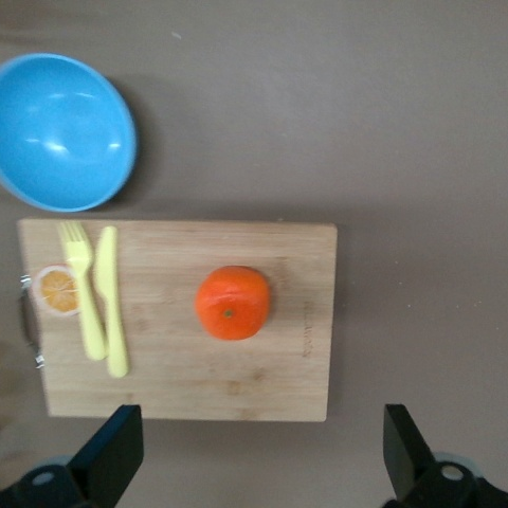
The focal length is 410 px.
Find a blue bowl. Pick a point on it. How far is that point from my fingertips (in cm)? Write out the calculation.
Where the fingertips would meet: at (264, 413), depth ≈ 16.4 cm
Blue bowl: at (55, 129), depth ≈ 39.6 cm
Forward = object depth − fingertip depth = 39.6 − 16.4 = 23.2 cm
Right of the fingertips ≈ -21.8 cm
Down from the fingertips ≈ -18.8 cm
Total distance = √(forward² + right² + down²) = √(23.2² + (-21.8)² + (-18.8)²) = 37.0 cm
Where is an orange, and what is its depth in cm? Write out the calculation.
Pixel: (234, 295)
Edges: (195, 302), (269, 302)
Size in the image = 269 − 195 = 74 px
Physical size ≈ 7.2 cm
Depth = focal length × physical size / size in the image = 410 × 7.2 / 74 = 39.9 cm
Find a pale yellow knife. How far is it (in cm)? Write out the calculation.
Pixel: (107, 248)
Edges: (103, 229), (116, 377)
Size in the image = √((116 − 103)² + (377 − 229)²) = 149 px
Physical size ≈ 17.0 cm
Depth = focal length × physical size / size in the image = 410 × 17.0 / 149 = 46.8 cm
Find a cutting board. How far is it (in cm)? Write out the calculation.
Pixel: (188, 375)
Edges: (37, 317), (331, 322)
Size in the image = √((331 − 37)² + (322 − 317)²) = 294 px
Physical size ≈ 32.5 cm
Depth = focal length × physical size / size in the image = 410 × 32.5 / 294 = 45.3 cm
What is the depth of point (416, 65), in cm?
40.2
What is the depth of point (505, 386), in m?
0.495
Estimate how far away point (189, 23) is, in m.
0.389
